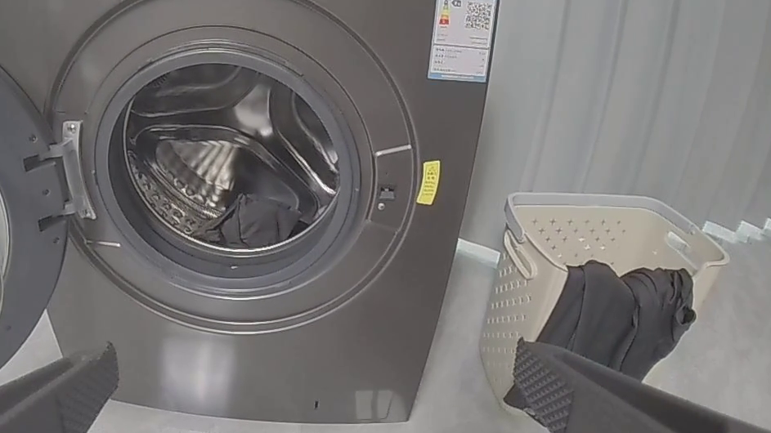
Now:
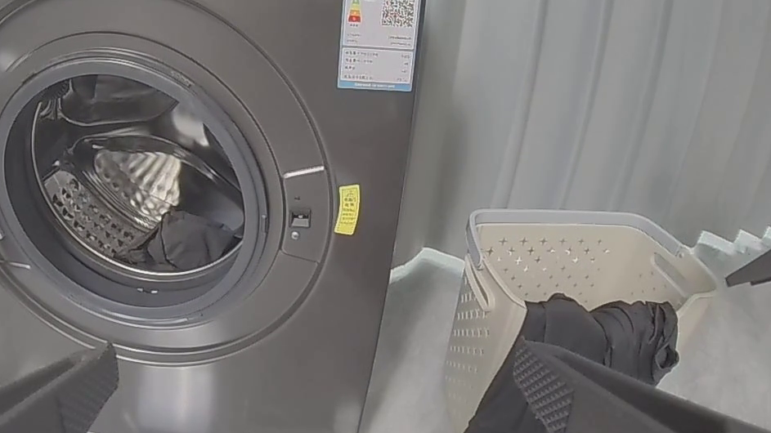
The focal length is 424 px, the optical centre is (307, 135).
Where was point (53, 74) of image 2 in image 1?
[168, 63]
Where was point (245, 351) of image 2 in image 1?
[325, 317]
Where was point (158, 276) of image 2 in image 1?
[238, 252]
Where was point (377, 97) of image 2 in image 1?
[459, 87]
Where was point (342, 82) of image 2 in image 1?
[432, 73]
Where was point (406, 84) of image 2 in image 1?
[482, 77]
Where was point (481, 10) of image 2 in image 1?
[508, 13]
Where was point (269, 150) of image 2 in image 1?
[364, 131]
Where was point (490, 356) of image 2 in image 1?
[532, 319]
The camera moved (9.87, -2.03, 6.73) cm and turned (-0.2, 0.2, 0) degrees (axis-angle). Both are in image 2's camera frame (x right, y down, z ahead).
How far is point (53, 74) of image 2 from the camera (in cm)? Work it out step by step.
Match in image 1: (168, 63)
Lens distortion: too large to triangulate
Depth by eye ≈ 37.4 cm
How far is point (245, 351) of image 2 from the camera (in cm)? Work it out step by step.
Match in image 1: (325, 317)
Lens distortion: too large to triangulate
Depth by eye ≈ 48.0 cm
